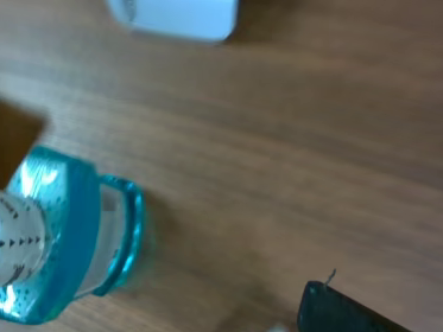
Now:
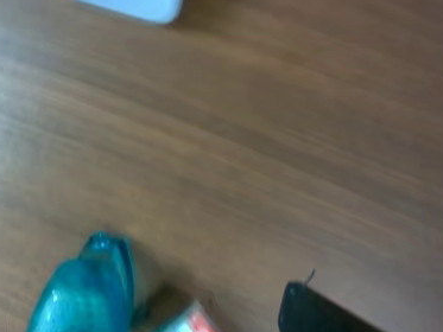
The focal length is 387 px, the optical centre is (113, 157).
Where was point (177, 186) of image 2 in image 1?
[248, 201]
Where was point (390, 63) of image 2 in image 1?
out of view
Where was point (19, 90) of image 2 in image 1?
[87, 117]
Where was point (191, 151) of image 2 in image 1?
[261, 163]
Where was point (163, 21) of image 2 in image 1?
[220, 38]
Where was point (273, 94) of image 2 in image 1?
[347, 98]
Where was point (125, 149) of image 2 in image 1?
[191, 166]
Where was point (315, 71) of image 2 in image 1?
[393, 70]
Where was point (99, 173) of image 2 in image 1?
[166, 191]
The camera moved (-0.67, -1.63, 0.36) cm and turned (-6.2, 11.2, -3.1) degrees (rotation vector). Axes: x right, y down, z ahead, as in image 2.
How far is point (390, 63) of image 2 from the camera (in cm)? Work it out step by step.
Same point in image 1: out of view, so can't triangulate
Depth by eye ≈ 25.7 cm
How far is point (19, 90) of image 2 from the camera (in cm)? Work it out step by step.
Same point in image 1: (87, 117)
Lens distortion: small
Without the rotation = (87, 117) rotated by (6.2, -11.2, 3.1) degrees = (11, 68)
Disparity in y = 68 - 90 = -22 px
Pixels from centre = 68 - 157 = -89 px
Depth = (focal length * move down - pixels from centre * move ahead) / disparity = (387 * (-1.63) - (-89) * 0.36) / (-22) = (-630.81 - (-32.04)) / (-22) = -598.77 / (-22) = 27.2 cm
